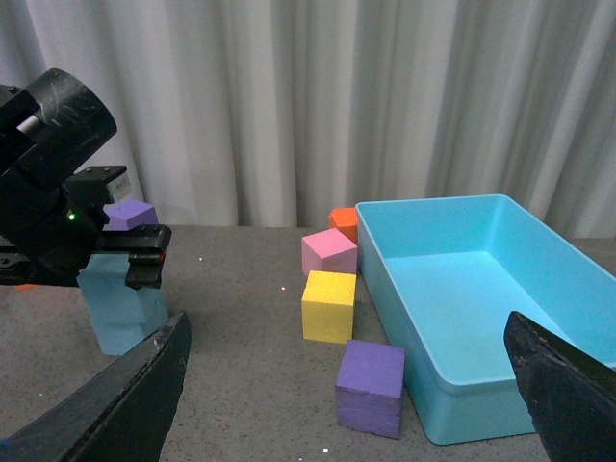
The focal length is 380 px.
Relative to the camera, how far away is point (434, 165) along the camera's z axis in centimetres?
66.3

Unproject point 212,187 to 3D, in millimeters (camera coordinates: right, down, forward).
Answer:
(-171, -86, 682)

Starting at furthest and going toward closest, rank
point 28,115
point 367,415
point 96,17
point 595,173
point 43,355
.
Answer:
point 595,173 → point 96,17 → point 43,355 → point 367,415 → point 28,115

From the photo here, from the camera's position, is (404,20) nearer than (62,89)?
No

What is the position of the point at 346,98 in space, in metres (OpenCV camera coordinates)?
(0.062, -0.220, 0.614)

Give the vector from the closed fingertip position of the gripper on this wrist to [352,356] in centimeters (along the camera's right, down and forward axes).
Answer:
(3.4, 9.3, 26.5)

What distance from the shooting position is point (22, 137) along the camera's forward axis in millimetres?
251

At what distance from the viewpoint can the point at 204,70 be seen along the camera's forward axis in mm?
582

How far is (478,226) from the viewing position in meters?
0.615

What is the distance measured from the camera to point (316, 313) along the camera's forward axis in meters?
0.438

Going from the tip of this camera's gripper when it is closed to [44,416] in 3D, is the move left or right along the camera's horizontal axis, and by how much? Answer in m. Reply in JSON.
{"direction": "left", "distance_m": 0.052}

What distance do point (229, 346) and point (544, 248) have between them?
0.425m

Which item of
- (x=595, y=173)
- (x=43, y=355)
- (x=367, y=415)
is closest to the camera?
(x=367, y=415)

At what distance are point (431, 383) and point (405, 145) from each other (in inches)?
17.56

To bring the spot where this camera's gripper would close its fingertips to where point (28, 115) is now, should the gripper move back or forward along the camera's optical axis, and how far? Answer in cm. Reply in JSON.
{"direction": "forward", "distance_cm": 15.0}

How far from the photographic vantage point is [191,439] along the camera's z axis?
14.10 inches

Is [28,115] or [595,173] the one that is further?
[595,173]

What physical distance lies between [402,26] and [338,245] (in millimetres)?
360

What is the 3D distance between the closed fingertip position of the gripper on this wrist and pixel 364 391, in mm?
260

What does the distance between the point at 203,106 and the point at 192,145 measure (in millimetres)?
67

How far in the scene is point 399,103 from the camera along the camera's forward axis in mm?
650

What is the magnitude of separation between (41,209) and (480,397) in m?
0.365

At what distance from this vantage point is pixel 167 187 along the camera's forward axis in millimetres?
698

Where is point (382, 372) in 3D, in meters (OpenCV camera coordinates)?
(0.067, 0.124, 0.346)

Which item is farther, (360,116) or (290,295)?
(360,116)

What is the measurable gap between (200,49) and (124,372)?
59.2cm

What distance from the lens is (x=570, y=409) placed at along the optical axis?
7.8cm
